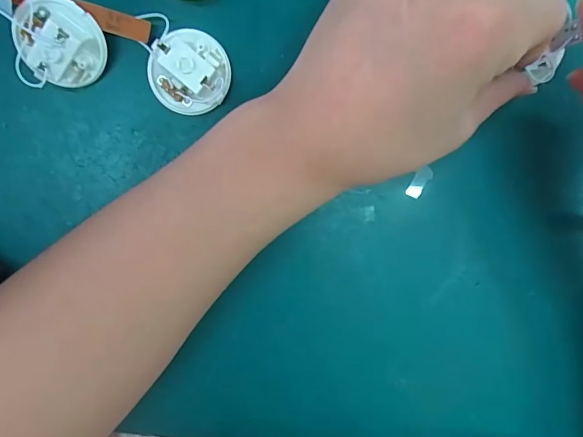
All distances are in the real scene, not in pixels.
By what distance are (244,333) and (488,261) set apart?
0.139 m

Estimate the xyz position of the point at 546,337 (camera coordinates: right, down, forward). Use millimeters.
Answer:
(145, 68, 233)

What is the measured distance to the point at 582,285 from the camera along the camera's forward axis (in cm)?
22.6

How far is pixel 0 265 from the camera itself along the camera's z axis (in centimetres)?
20.4

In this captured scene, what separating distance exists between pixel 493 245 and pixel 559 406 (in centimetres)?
10.5

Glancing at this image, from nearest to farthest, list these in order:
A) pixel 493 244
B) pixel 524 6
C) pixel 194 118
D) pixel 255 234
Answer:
pixel 524 6
pixel 255 234
pixel 194 118
pixel 493 244

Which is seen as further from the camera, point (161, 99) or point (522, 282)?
point (522, 282)

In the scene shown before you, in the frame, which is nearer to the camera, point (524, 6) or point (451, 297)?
point (524, 6)

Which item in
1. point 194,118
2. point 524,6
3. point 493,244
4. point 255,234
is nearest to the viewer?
point 524,6

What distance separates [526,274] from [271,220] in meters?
0.151

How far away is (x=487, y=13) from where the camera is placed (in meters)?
0.124

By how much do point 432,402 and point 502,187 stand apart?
12.8 cm

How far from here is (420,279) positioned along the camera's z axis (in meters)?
0.225

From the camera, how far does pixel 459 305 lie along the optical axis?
231 mm

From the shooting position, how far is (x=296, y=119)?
165mm

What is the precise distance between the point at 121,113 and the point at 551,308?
254 mm

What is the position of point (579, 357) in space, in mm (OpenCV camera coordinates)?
(164, 79, 234)

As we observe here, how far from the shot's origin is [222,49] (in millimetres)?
197

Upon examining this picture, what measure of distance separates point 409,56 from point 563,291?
6.80 inches

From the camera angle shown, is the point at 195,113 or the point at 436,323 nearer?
the point at 195,113

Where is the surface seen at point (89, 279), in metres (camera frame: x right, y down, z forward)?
(-0.082, 0.025, 0.166)

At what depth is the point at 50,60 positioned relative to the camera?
179 millimetres

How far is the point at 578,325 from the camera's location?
0.759 feet
